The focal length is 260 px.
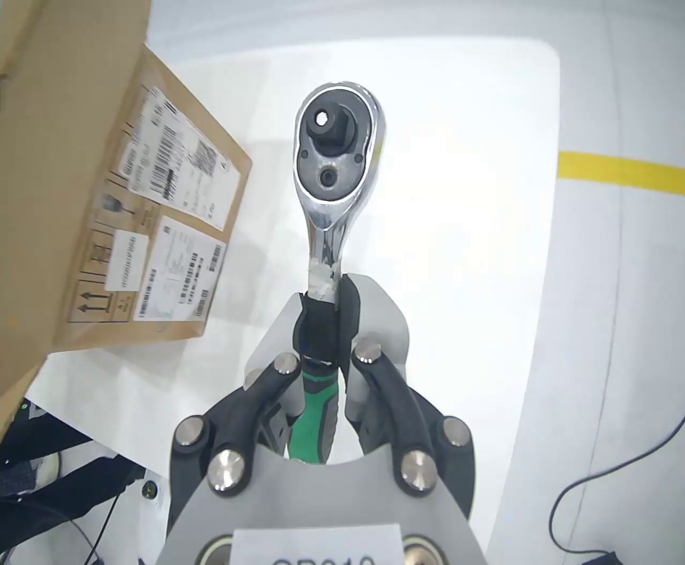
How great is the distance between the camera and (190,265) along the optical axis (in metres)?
0.284

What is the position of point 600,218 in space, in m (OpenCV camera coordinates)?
(0.882, -0.198, 0.805)

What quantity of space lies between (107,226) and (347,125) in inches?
8.22

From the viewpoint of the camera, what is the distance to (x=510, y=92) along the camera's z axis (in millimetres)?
270

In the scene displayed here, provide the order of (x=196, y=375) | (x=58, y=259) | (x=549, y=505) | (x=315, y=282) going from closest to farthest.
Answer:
(x=315, y=282)
(x=58, y=259)
(x=196, y=375)
(x=549, y=505)

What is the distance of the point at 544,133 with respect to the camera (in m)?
0.259

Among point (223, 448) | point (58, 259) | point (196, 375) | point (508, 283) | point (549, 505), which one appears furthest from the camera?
point (549, 505)

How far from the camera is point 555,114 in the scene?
0.258 m

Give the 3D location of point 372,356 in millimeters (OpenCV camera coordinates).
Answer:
(11, 26, 83)

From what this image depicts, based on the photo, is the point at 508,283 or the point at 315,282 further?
the point at 508,283

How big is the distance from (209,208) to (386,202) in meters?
0.200

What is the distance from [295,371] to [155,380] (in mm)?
355

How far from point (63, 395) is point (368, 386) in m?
0.547

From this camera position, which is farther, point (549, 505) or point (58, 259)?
point (549, 505)

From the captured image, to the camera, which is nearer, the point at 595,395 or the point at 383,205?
the point at 383,205

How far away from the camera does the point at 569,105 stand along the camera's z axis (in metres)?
0.859

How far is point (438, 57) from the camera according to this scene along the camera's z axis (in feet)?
0.958

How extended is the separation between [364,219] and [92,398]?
0.461 m

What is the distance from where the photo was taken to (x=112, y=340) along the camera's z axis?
217 mm

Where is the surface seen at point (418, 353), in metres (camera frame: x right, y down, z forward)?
(0.084, 0.079, 0.266)

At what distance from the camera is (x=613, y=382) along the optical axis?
734mm

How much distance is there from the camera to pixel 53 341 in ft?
0.554

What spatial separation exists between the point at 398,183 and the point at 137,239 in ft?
0.860
